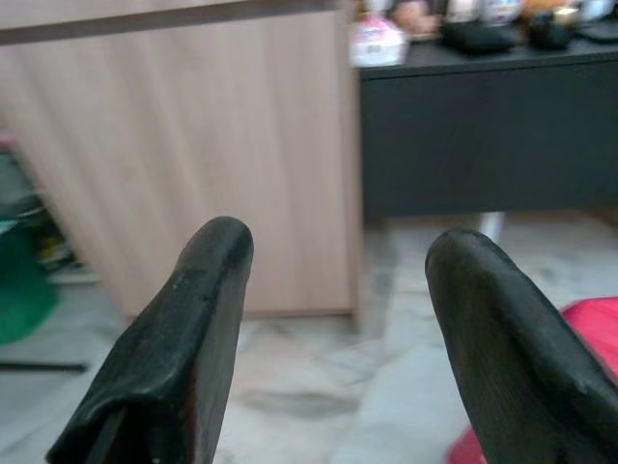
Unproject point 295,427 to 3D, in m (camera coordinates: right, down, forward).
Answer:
(-0.033, 0.408, 0.799)

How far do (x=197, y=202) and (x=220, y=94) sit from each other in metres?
0.222

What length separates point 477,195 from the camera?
3.024 feet

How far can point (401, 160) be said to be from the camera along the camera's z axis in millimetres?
876

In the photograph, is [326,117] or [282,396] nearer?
[326,117]

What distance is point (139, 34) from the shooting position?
57.4 cm

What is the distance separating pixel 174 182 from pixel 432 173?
55.6 centimetres

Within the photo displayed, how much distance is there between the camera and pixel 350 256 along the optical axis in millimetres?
824

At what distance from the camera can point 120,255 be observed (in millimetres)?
844

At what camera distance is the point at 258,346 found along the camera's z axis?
0.959 metres

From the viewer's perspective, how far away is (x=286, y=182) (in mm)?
721

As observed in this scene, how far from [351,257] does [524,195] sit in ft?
1.480

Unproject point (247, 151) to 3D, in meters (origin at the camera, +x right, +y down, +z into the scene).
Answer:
(-0.113, -0.137, 0.687)

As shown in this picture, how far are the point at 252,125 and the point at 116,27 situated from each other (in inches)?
9.42

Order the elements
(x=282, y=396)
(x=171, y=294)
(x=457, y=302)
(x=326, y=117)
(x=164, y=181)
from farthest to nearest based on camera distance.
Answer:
(x=282, y=396)
(x=164, y=181)
(x=326, y=117)
(x=457, y=302)
(x=171, y=294)

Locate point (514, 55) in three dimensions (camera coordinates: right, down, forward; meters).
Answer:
(0.412, -0.354, 0.792)

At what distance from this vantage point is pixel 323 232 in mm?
789

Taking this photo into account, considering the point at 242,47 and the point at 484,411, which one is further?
the point at 242,47

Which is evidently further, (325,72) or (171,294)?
(325,72)

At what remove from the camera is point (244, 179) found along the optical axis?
721 mm

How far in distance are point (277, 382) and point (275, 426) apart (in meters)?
0.099

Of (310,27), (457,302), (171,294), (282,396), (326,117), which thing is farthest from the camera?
(282,396)

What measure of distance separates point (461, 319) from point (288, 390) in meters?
0.851
